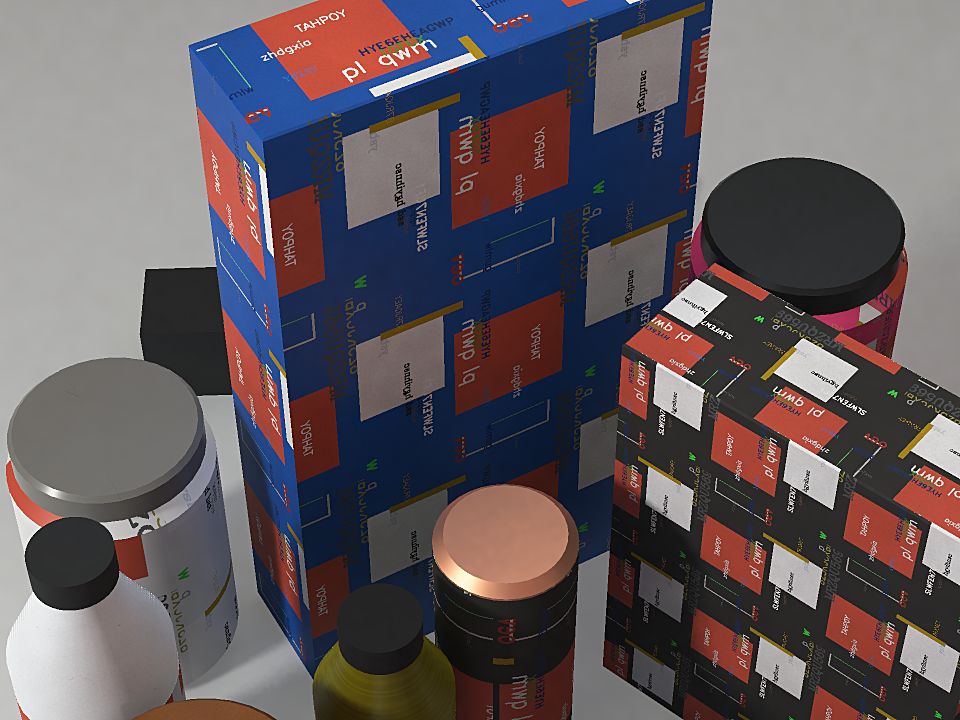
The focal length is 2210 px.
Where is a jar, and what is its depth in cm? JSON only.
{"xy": [135, 484], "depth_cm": 81.8}
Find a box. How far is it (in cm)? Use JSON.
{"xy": [437, 265], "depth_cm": 77.7}
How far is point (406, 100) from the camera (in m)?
0.716
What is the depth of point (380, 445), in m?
0.827
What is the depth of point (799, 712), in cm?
83.6
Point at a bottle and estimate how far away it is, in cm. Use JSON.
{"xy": [89, 632], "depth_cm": 74.9}
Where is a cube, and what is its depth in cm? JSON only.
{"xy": [186, 327], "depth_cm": 99.3}
